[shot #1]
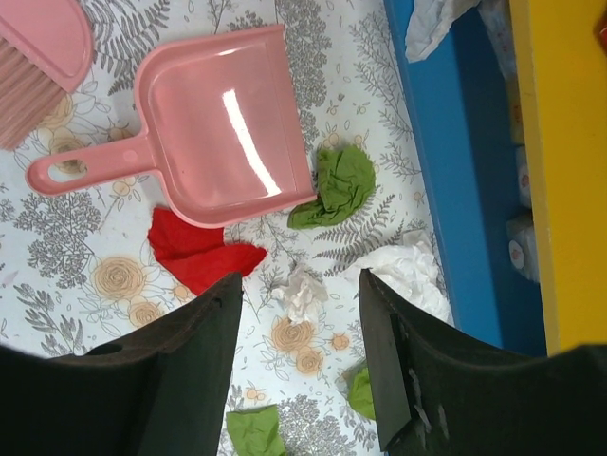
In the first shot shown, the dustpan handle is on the left.
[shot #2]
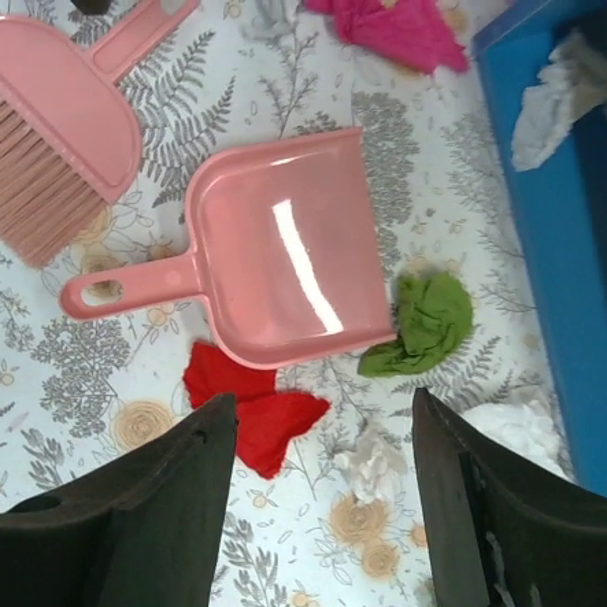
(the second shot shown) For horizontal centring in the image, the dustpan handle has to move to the right.
